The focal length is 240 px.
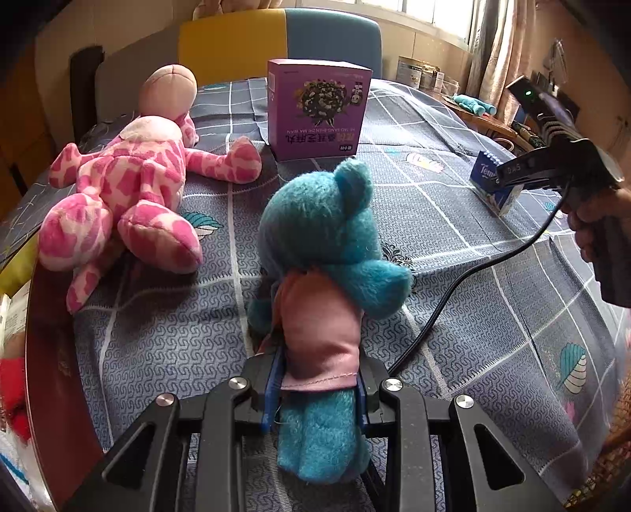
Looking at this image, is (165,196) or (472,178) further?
(472,178)

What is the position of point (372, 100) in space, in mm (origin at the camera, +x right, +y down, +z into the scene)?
(125, -372, 408)

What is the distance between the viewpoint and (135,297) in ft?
0.443

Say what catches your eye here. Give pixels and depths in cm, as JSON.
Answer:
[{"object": "grey checked bedsheet", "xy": [453, 244], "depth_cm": 18.6}, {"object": "pink shirt", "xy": [327, 283], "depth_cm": 10.1}, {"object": "pink-patterned plush giraffe", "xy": [126, 189], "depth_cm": 12.0}]

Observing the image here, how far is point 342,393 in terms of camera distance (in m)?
0.082

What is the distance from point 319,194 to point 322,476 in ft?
0.361

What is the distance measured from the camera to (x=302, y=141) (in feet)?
0.781

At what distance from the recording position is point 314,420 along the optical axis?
0.078m

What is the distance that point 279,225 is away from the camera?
0.103 metres

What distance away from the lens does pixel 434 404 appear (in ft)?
0.228

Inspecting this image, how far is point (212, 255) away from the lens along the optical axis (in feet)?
0.516

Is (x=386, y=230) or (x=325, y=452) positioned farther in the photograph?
(x=386, y=230)

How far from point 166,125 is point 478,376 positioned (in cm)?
29.2

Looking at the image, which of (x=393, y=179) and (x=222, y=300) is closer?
(x=222, y=300)

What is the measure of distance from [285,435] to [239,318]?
71 millimetres

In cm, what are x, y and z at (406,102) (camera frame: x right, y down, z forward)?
(19.9, -37.2, 39.8)

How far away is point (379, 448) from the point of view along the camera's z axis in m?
0.090

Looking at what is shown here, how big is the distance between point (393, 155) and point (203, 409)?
0.338 m
